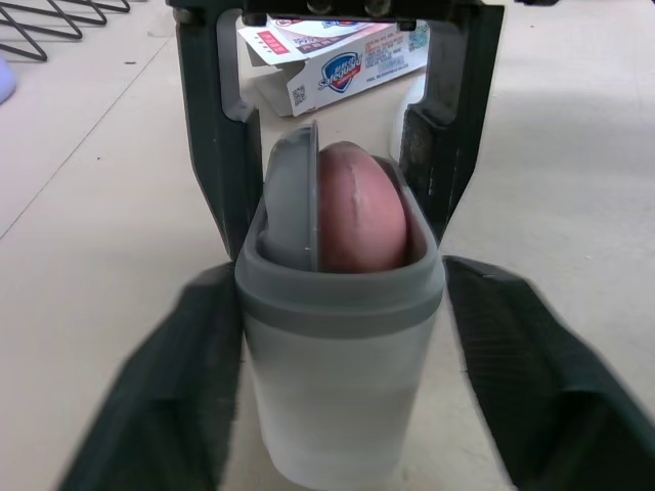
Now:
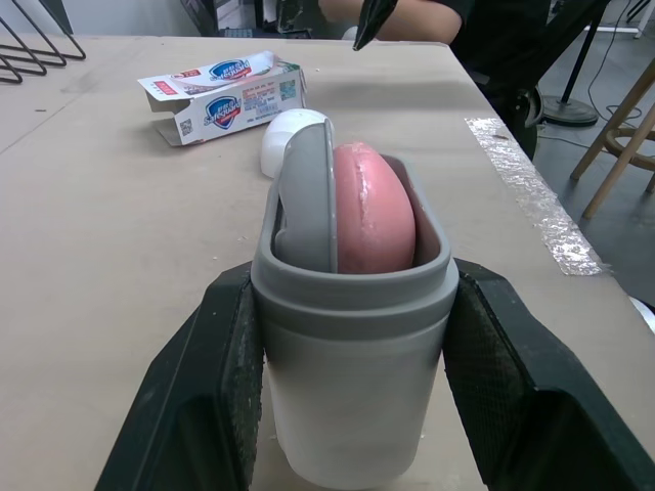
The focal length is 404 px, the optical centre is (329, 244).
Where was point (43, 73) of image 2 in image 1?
[126, 9]
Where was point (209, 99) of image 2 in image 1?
[326, 58]
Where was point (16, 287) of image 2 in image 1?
[135, 313]
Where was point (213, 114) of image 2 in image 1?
[329, 75]
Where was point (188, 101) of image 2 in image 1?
[303, 63]
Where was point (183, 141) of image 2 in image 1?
[294, 112]
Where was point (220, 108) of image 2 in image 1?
[338, 68]
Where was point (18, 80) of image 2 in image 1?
[102, 20]
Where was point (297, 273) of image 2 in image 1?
moved
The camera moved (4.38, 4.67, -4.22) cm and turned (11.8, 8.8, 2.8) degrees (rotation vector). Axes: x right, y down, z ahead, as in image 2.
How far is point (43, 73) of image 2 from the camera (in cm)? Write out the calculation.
In image 1: (126, 9)
Lens distortion: small
Without the rotation = (126, 9) rotated by (-11.8, -8.8, -2.8) degrees = (56, 105)
Shift in y = 105 - 73 = 32 px
Pixels from centre = 105 - 244 = -139 px
Depth = (focal length * move down - pixels from centre * move ahead) / shift = (404 * 4.67 - (-139) * (-4.22)) / 32 = (1886.68 - 586.58) / 32 = 1300.1 / 32 = 40.6 cm
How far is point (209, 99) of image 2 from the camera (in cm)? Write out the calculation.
In image 1: (326, 58)
Lens distortion: small
Without the rotation = (326, 58) rotated by (-11.8, -8.8, -2.8) degrees = (259, 151)
Shift in y = 151 - 99 = 52 px
Pixels from centre = 151 - 244 = -93 px
Depth = (focal length * move down - pixels from centre * move ahead) / shift = (404 * 4.67 - (-93) * (-4.22)) / 52 = (1886.68 - 392.46) / 52 = 1494.22 / 52 = 28.7 cm
